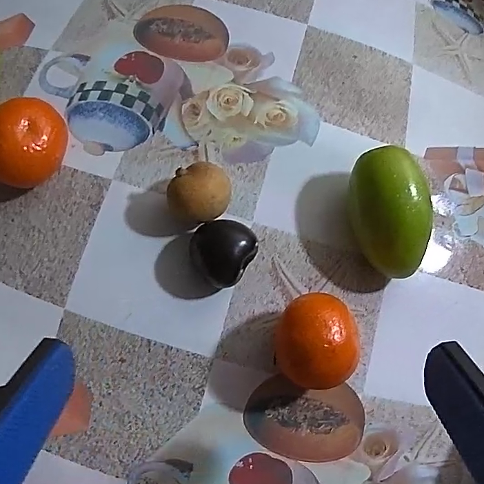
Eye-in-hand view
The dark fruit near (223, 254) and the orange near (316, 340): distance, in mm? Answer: ~48 mm
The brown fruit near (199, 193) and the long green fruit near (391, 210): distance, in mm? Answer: ~77 mm
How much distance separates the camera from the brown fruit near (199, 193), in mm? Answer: ~165 mm
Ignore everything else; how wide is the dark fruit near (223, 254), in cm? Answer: ~2.6 cm
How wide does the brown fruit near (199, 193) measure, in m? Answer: ~0.025 m
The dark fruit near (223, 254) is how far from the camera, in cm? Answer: ~16.2 cm
